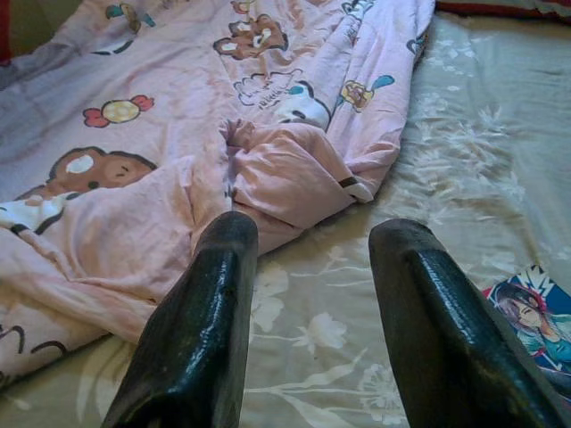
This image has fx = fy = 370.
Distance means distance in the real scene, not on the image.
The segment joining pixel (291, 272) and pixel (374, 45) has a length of 550 mm.
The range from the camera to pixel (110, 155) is 562 mm.
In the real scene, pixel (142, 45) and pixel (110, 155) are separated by 355 mm, point to point.
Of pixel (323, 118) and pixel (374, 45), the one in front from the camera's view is pixel (323, 118).
